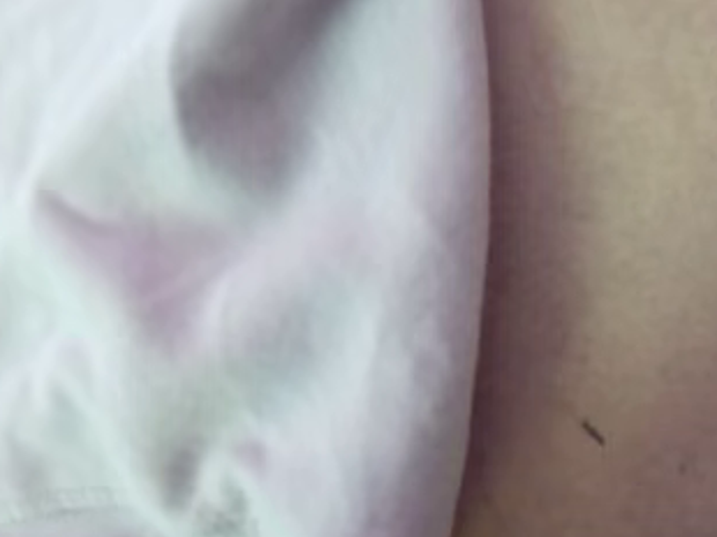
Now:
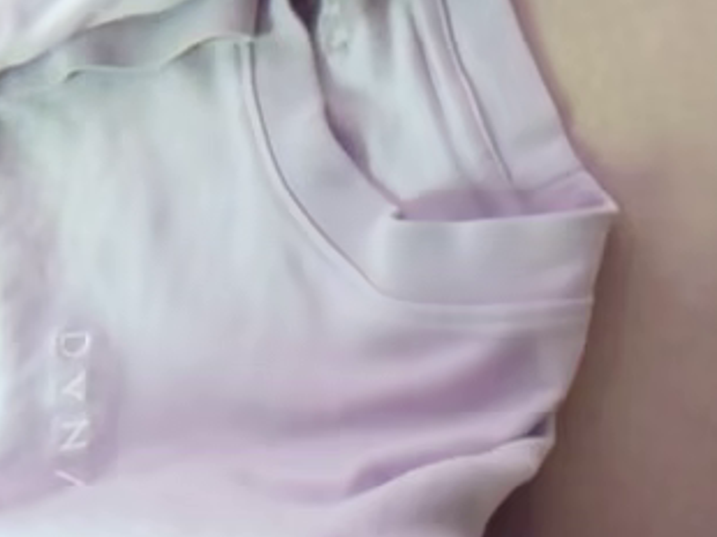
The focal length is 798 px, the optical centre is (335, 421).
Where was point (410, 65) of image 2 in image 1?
out of view
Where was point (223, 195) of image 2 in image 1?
out of view
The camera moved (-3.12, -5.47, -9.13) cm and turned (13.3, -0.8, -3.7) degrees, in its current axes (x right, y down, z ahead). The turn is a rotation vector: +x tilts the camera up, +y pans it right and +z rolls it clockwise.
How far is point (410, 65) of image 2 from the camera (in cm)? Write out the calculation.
In image 1: out of view, so can't triangulate
Depth ≈ 20.1 cm
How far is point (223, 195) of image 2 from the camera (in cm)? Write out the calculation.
In image 1: out of view, so can't triangulate
Depth ≈ 22.3 cm
